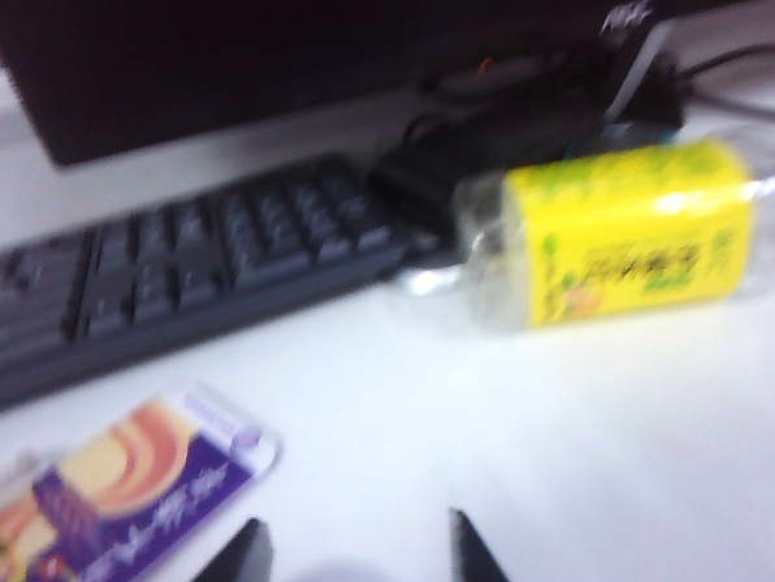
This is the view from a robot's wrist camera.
The gripper backs away from the black keyboard at column 91, row 300 by moving to the right.
The gripper is, relative to the tag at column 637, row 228 in this image, on the left.
